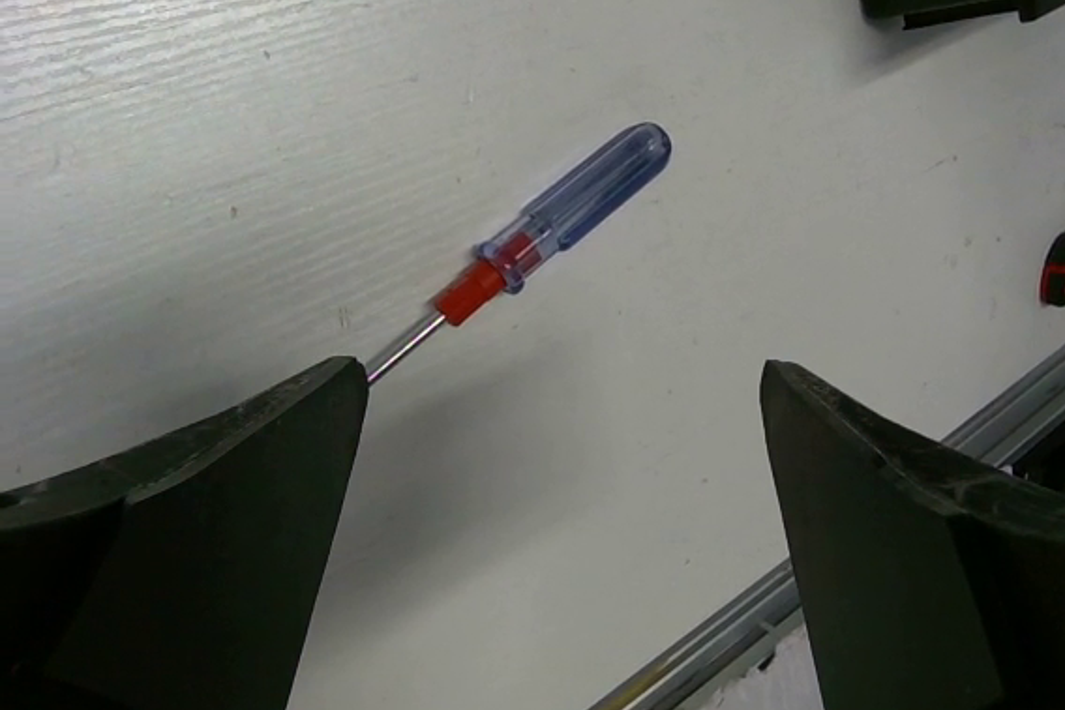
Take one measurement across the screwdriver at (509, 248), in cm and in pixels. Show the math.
True size ≈ 1.8 cm
Opposite edges: (497, 234), (530, 274)
Apparent size = sqrt((530 - 497)^2 + (274 - 234)^2) = 52 px
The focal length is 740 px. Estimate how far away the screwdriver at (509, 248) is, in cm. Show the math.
Distance from the camera = focal length * true size / apparent size = 740 * 1.8 / 52 = 25.6 cm
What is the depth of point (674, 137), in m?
0.29
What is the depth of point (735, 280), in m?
0.32
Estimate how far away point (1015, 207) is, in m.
0.41
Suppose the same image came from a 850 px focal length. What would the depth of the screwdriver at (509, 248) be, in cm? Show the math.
Distance from the camera = focal length * true size / apparent size = 850 * 1.8 / 52 = 29.4 cm
